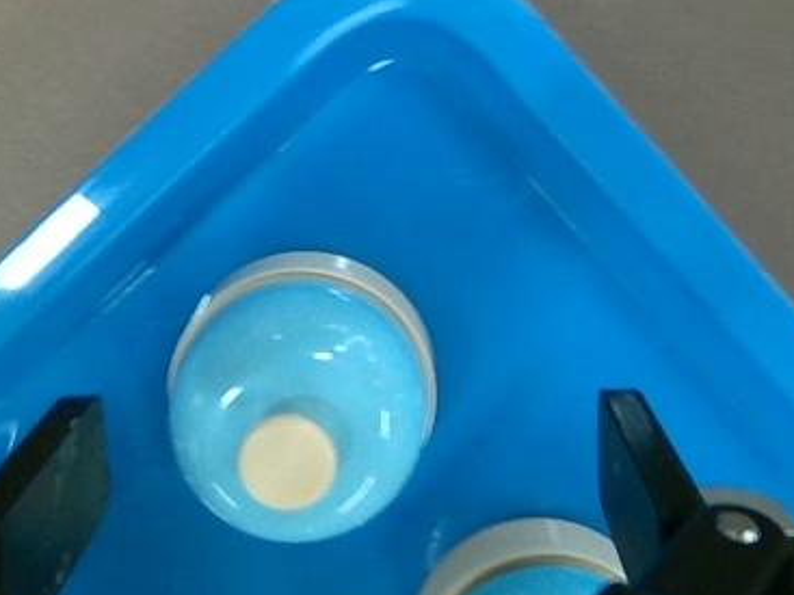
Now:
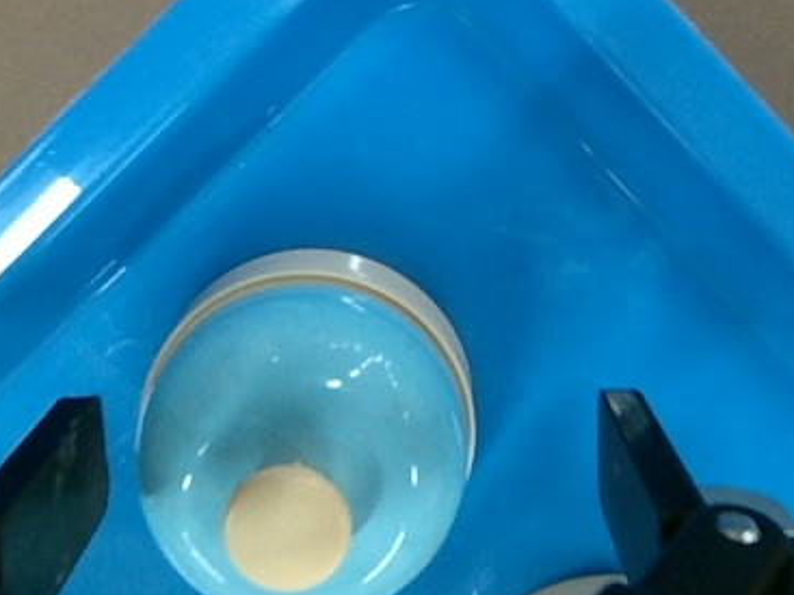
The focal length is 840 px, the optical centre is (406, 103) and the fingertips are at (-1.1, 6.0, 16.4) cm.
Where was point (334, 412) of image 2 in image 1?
[323, 377]
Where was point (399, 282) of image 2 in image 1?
[376, 278]
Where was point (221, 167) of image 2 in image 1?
[234, 189]
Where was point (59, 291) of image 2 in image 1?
[98, 290]
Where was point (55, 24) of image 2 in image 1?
[106, 68]
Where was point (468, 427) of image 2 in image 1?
[429, 393]
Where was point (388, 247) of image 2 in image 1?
[367, 251]
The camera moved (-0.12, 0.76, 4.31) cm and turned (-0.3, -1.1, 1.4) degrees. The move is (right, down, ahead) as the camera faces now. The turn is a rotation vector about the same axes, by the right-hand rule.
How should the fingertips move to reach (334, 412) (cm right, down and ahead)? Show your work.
In image 1: (323, 377)
Lens distortion: small
With the camera's turn undone = (323, 377) rotated by (0.3, 1.1, -1.4) degrees = (346, 373)
Parallax in y = 373 - 412 = -39 px
Pixels from centre = 373 - 103 = 270 px
Depth = (focal length * move down - pixels from centre * move ahead) / parallax = (840 * 0.76 - 270 * 4.31) / (-39) = (638.4 - 1163.7) / (-39) = -525.3 / (-39) = 13.5 cm
Right of the camera = (x - centre x) * depth / focal length = (334 - 406) * 13.5 / 840 = -1.2 cm
Down from the camera = (y - centre y) * depth / focal length = (412 - 103) * 13.5 / 840 = 5.0 cm
Offset = (right, down, depth) - fingertips = (-1.2, 5.0, 13.5) - (-1.1, 6.0, 16.4) = (-0.1, -1.0, -2.9) cm
Between the fingers? maybe
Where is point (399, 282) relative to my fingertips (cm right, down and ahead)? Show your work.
In image 1: (376, 278)
Lens distortion: small
With the camera's turn undone = (376, 278) rotated by (0.3, 1.1, -1.4) degrees = (396, 274)
Parallax in y = 274 - 282 = -8 px, too small to triangulate
Depth by eye ≈ 16.4 cm
Right of the camera = (x - centre x) * depth / focal length = (399 - 406) * 16.4 / 840 = -0.1 cm
Down from the camera = (y - centre y) * depth / focal length = (282 - 103) * 16.4 / 840 = 3.5 cm
Offset = (right, down, depth) - fingertips = (-0.1, 3.5, 16.4) - (-1.1, 6.0, 16.4) = (1.0, -2.5, 0.0) cm
Between the fingers? no
